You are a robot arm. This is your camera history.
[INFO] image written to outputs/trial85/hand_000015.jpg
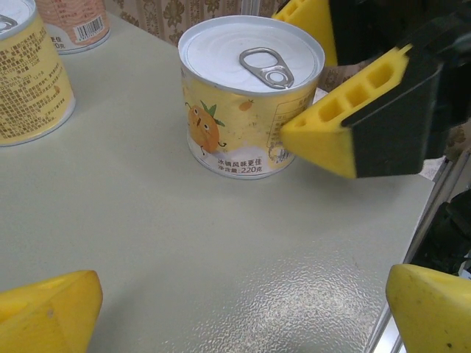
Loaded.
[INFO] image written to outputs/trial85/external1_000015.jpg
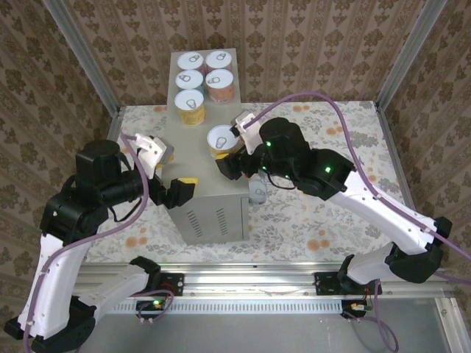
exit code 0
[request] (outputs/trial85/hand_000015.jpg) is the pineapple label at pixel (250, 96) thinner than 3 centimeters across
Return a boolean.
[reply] false
